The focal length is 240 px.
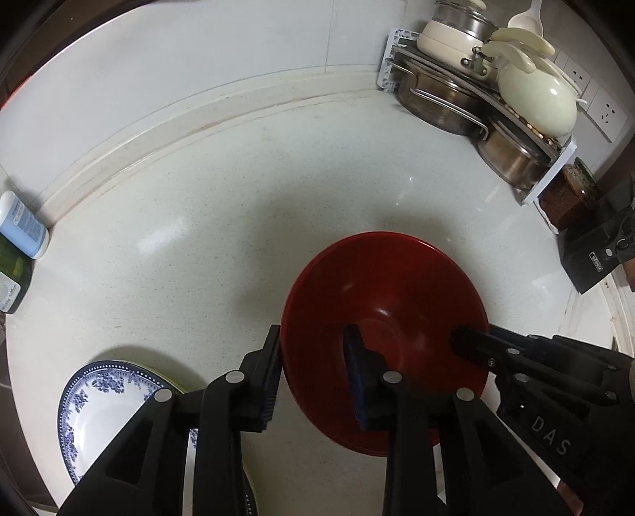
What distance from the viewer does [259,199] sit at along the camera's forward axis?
25.3cm

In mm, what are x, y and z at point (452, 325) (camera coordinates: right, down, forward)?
(89, 36, 138)

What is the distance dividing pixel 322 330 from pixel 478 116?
0.472 meters

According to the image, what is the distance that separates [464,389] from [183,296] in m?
0.219

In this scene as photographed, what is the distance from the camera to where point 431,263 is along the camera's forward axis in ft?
0.462

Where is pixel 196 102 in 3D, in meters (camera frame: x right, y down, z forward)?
(-0.180, -0.253, 0.271)

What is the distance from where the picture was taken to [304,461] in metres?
0.148

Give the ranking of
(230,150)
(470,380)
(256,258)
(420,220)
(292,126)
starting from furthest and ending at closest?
(292,126) > (230,150) > (420,220) > (256,258) > (470,380)

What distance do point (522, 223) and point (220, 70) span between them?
20.76 inches

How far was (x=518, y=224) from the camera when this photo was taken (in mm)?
283

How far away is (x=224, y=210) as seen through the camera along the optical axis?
0.800 feet

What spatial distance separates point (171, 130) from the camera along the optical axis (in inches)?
10.91

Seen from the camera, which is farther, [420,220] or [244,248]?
[420,220]

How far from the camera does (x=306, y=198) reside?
0.258 m

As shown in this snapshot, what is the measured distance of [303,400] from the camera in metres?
0.103

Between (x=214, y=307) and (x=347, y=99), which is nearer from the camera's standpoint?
(x=214, y=307)

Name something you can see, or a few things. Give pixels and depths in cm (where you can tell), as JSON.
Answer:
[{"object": "jar", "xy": [572, 191]}, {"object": "black block", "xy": [595, 254]}, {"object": "blue-and-white plate", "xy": [103, 413]}, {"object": "white counter", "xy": [199, 258], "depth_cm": 21.7}, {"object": "cream pot", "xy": [536, 99]}, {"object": "red bowl", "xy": [397, 286], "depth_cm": 15.7}]

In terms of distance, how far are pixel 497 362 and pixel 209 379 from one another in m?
0.200
